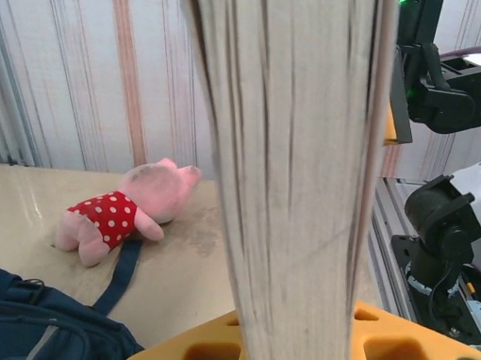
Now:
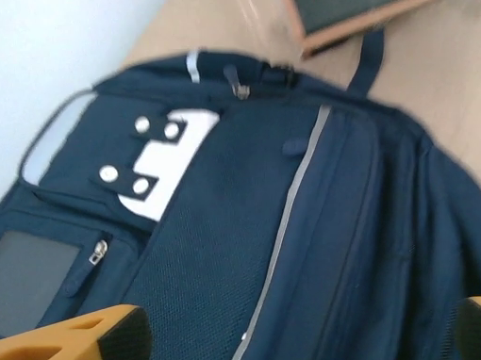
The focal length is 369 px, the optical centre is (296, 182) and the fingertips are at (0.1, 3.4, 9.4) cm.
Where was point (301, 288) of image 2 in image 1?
out of view
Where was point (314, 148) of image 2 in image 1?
out of view
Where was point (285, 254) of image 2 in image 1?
out of view
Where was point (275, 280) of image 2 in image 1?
out of view
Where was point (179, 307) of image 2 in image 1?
out of view
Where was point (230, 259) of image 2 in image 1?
out of view
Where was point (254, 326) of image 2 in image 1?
out of view
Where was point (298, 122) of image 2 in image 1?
[24, 339]
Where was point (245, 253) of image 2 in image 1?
out of view
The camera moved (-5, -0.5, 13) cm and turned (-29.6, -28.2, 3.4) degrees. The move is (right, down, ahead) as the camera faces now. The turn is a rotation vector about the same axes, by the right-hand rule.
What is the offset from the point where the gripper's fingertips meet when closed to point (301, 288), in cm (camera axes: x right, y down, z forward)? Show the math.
In image 1: out of view, so can't triangulate
Depth ≈ 21.0 cm
Right of the camera = (x − centre x) × depth ÷ focal length = (301 − 296) × 21.0 ÷ 369 = 0.3 cm
Down from the camera = (y − centre y) × depth ÷ focal length = (288 − 182) × 21.0 ÷ 369 = 6.0 cm
From the fingertips = (right, down, depth) − fingertips = (0.3, 6.0, 21.0) − (0.1, 3.4, 9.4) = (0.2, 2.6, 11.6) cm
If I closed now, would that point be between the fingertips? no
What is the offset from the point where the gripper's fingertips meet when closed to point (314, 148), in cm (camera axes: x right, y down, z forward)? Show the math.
In image 1: out of view, so can't triangulate
Depth ≈ 25.9 cm
Right of the camera = (x − centre x) × depth ÷ focal length = (314 − 296) × 25.9 ÷ 369 = 1.3 cm
Down from the camera = (y − centre y) × depth ÷ focal length = (148 − 182) × 25.9 ÷ 369 = -2.4 cm
From the fingertips = (right, down, depth) − fingertips = (1.3, -2.4, 25.9) − (0.1, 3.4, 9.4) = (1.2, -5.8, 16.5) cm
If I closed now, would that point be between the fingertips? no
